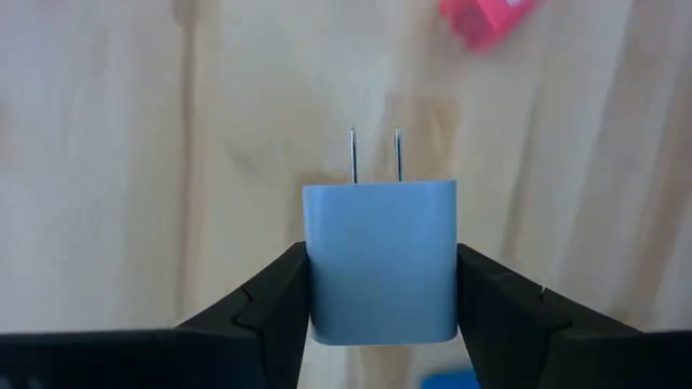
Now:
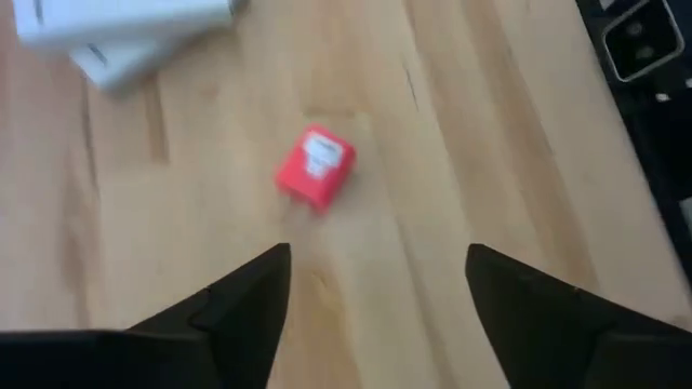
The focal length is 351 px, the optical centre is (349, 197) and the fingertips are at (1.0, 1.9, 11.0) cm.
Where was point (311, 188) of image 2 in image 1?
[499, 13]
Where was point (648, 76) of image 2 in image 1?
out of view
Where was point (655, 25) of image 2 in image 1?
out of view
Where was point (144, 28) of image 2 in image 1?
out of view
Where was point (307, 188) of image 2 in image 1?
[494, 12]
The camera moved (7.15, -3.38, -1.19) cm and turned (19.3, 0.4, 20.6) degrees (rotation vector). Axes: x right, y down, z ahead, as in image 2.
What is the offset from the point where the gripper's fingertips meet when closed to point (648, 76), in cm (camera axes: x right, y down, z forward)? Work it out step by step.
Match in image 1: out of view, so can't triangulate
Depth by eye ≈ 23.9 cm
Right of the camera ≈ 20.7 cm
Down from the camera ≈ -8.4 cm
Offset = (right, down, depth) - fingertips = (20.7, -8.4, 23.9) - (1.0, 1.9, 11.0) = (19.7, -10.3, 12.9) cm
Would the fingertips close on that exact spot? no
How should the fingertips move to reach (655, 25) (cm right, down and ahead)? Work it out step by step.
Match in image 1: out of view, so can't triangulate
Depth by eye ≈ 23.0 cm
Right of the camera ≈ 20.3 cm
Down from the camera ≈ -11.4 cm
Offset = (right, down, depth) - fingertips = (20.3, -11.4, 23.0) - (1.0, 1.9, 11.0) = (19.3, -13.3, 12.0) cm
Would the fingertips close on that exact spot? no
